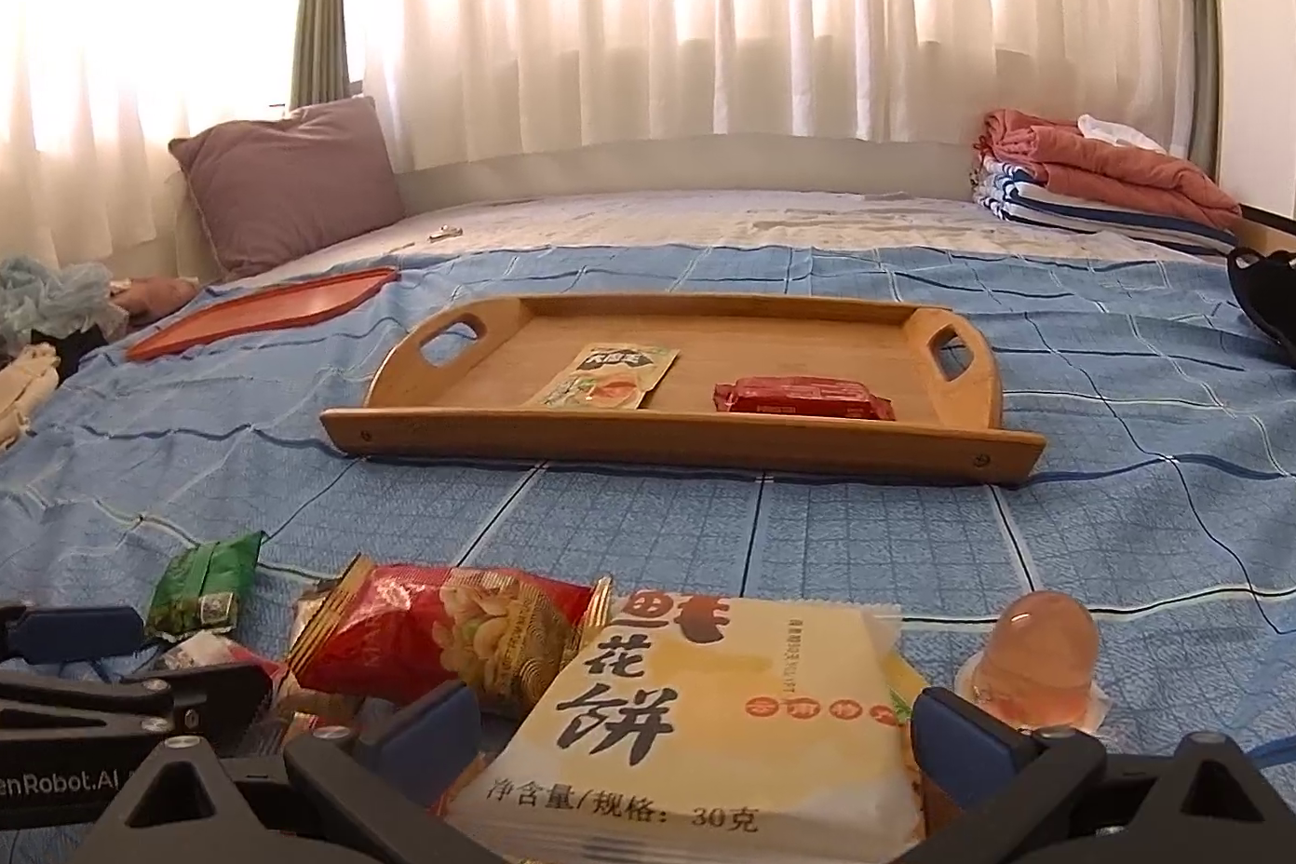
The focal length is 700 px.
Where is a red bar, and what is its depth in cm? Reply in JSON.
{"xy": [801, 396], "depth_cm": 34.2}
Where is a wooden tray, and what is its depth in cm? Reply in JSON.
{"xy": [414, 422], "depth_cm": 33.3}
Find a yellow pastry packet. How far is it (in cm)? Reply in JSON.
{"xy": [703, 720], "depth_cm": 14.6}
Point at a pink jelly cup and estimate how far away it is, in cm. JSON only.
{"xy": [1038, 668], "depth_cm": 17.3}
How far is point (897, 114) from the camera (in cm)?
138.5
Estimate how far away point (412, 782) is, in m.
0.098
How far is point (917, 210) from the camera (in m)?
1.246
